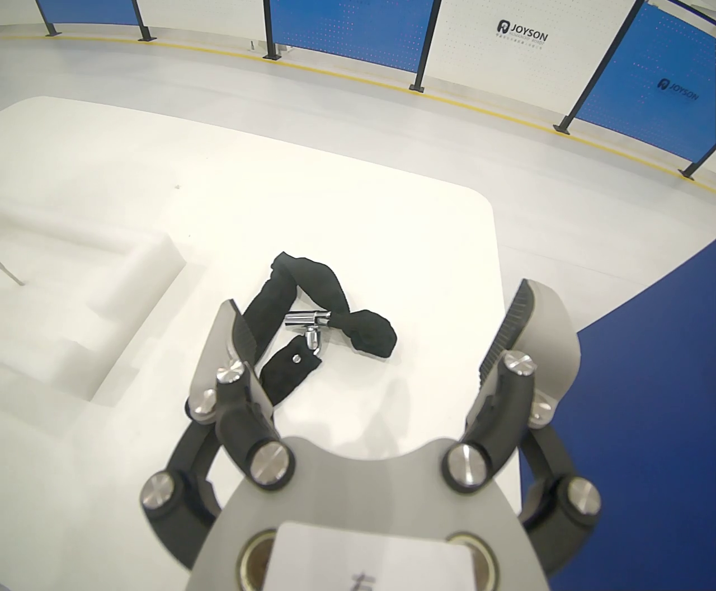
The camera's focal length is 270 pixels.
Compare the depth of pixel column 265, row 375 and pixel column 551, row 14; which is closer to the camera? pixel column 265, row 375
Need the closer of pixel column 115, row 81 and the shiny metal cylinder @ column 304, row 319 to the camera. shiny metal cylinder @ column 304, row 319
does pixel column 204, row 287 sit closer to the lens than pixel column 648, row 137 does
Reply YES or NO. YES
which of pixel column 554, row 40 and pixel column 142, row 533 does the camera see from farther away pixel column 554, row 40
